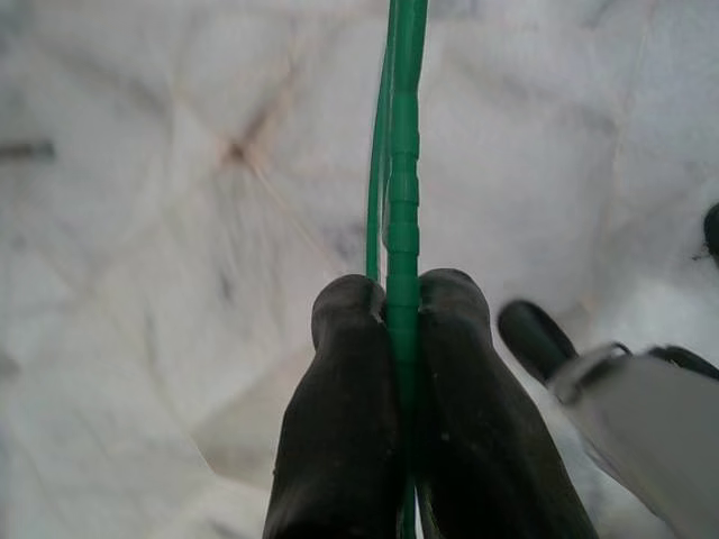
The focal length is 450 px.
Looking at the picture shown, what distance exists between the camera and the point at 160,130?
739mm

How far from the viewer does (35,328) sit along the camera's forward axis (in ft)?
2.72

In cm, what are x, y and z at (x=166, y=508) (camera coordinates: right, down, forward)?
(-34.4, 40.5, 77.8)

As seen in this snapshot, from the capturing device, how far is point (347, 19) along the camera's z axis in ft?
2.09

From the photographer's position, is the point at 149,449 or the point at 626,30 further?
the point at 149,449

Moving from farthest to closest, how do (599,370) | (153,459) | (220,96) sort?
(153,459) > (220,96) > (599,370)

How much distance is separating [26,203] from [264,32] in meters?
0.57

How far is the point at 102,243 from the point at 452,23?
67.3cm

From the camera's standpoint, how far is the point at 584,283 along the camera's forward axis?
23.27 inches

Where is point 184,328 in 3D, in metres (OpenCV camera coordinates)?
(-0.295, 0.088, 0.739)

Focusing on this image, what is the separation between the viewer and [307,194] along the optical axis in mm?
667

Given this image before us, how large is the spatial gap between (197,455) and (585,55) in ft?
2.73

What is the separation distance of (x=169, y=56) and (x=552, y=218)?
0.65m

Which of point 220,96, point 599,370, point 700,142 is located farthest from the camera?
point 220,96

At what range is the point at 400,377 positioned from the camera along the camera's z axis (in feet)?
0.24

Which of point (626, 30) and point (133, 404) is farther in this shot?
point (133, 404)

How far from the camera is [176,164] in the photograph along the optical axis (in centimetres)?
72.6

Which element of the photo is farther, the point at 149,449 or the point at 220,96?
the point at 149,449

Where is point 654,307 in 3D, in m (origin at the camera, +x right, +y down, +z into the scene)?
(0.372, 0.040, 0.574)

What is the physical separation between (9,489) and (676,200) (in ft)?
4.05

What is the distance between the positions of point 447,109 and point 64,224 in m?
0.71

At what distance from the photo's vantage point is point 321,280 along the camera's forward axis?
674 millimetres

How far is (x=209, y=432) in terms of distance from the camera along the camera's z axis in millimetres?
739
